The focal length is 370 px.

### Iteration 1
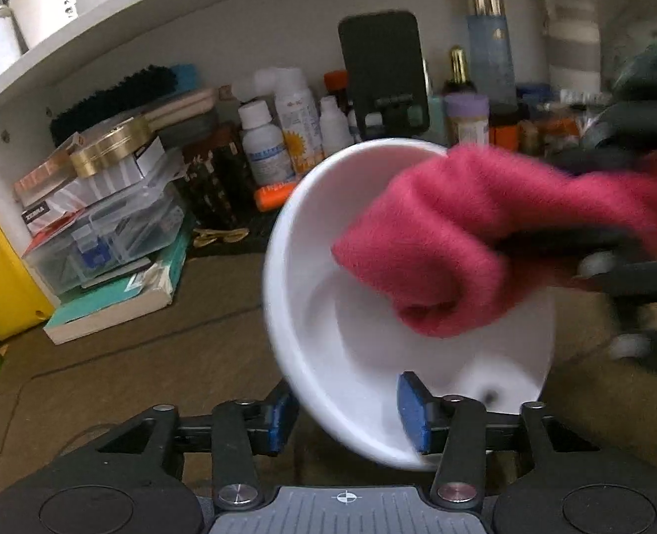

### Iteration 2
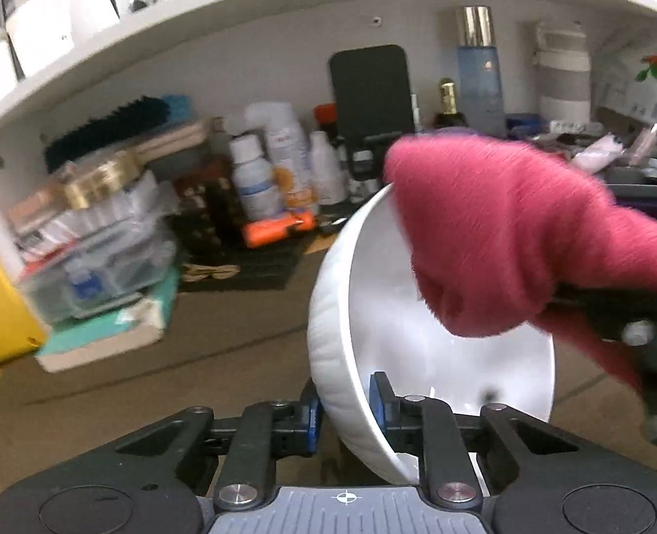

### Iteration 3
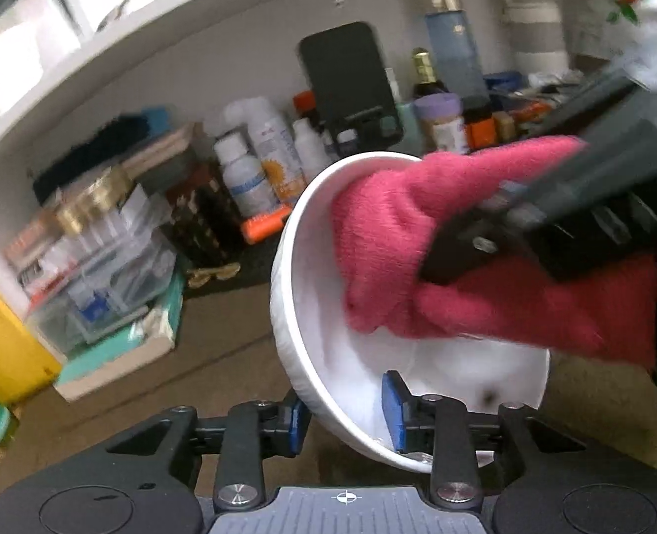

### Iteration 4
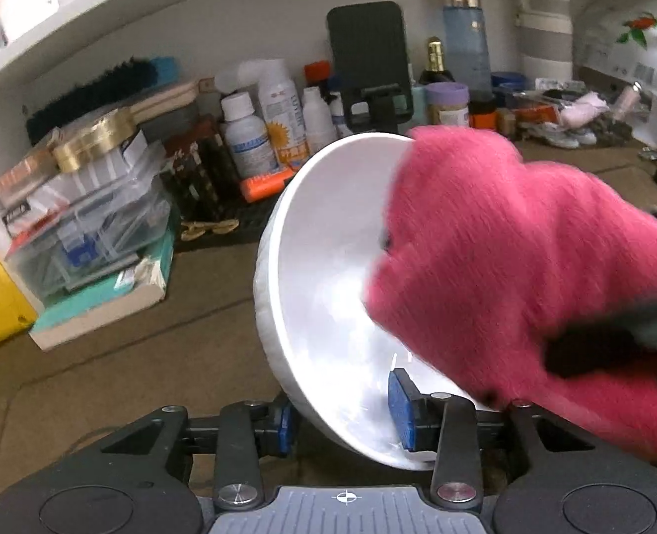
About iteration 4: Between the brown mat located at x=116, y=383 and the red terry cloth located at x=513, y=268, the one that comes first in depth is the red terry cloth.
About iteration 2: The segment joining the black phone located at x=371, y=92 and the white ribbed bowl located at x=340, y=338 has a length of 25.7 cm.
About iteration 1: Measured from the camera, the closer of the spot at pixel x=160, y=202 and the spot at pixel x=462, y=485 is the spot at pixel x=462, y=485.
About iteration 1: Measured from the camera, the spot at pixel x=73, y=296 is 30.2 cm away.
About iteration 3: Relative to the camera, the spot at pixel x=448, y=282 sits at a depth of 13.6 cm.
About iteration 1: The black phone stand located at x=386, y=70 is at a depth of 28.0 cm.
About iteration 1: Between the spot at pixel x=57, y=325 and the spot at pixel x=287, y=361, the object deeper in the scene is the spot at pixel x=57, y=325.
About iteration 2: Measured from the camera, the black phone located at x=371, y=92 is 28.7 cm away.
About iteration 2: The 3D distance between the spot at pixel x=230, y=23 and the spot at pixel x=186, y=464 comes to 40.0 cm.
